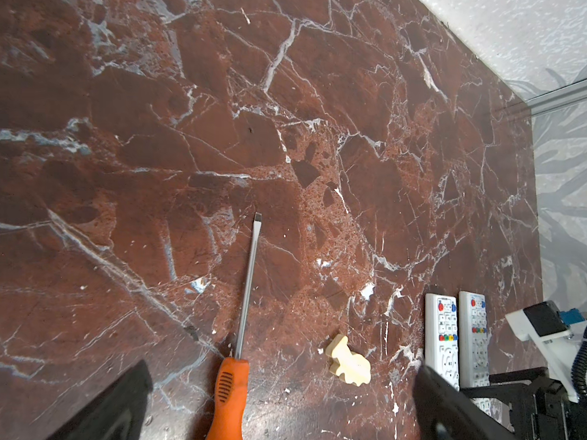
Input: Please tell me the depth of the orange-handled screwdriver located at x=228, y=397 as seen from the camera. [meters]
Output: Approximately 0.169 meters
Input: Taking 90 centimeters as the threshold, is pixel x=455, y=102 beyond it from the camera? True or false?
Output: False
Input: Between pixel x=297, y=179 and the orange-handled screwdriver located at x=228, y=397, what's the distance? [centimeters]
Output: Approximately 16.2 centimeters
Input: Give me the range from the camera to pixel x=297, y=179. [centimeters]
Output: Approximately 24.2 centimeters
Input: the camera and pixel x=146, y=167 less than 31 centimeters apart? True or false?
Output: True
